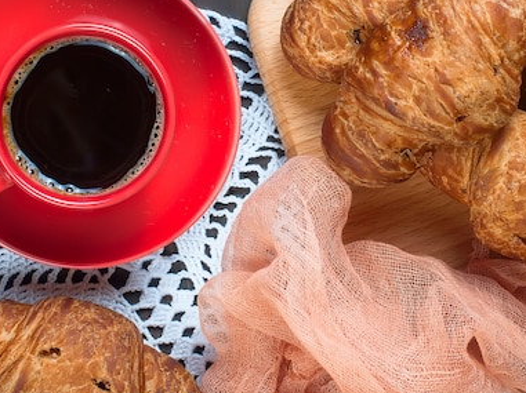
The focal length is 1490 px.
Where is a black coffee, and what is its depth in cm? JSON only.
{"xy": [82, 116], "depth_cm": 68.8}
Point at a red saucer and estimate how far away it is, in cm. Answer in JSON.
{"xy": [159, 39], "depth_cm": 69.0}
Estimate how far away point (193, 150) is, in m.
0.697
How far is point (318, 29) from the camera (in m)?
0.665
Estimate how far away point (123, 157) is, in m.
0.690
